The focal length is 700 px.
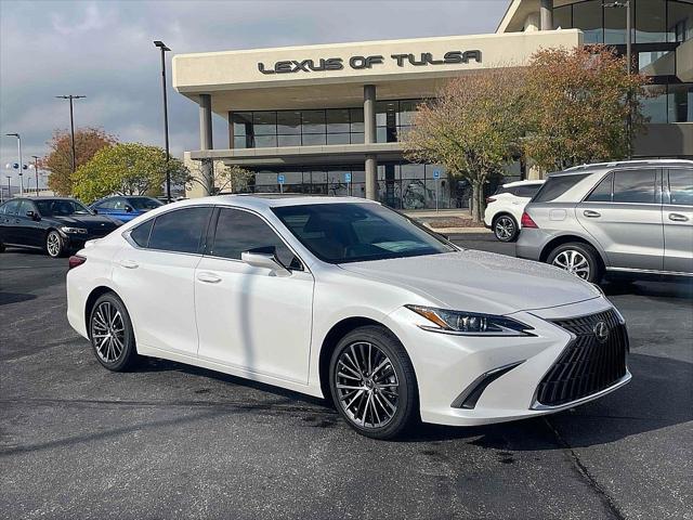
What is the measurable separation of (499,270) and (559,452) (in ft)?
4.21

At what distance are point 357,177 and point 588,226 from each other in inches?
1496

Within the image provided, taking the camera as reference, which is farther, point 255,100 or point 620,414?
point 255,100

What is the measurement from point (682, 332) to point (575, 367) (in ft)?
13.4

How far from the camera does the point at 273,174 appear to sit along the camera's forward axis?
159ft

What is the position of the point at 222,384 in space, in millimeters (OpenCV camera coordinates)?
(-1030, 1030, 5828)

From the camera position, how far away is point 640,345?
22.8 ft

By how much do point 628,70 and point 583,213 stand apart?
2004 centimetres

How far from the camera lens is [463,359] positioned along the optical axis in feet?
13.0

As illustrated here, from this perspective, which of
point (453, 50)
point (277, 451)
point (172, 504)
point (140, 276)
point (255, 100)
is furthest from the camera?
point (255, 100)

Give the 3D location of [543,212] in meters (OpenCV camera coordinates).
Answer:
(2.79, -0.67, 9.95)

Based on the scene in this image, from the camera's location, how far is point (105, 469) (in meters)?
4.08

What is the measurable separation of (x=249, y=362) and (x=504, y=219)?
15.9 meters

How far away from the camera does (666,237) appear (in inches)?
352

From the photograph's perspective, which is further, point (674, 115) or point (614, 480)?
point (674, 115)

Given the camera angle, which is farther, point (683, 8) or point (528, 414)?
point (683, 8)

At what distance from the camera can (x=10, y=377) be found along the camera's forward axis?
20.4 feet

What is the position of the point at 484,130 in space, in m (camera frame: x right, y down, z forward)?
(5.13, -4.81, 26.08)

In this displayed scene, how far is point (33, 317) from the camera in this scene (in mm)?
9086

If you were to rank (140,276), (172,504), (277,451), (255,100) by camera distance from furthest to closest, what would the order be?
(255,100)
(140,276)
(277,451)
(172,504)

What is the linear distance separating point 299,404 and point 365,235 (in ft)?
4.48

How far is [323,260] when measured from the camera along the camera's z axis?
4.81m

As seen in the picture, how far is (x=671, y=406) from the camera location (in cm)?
506
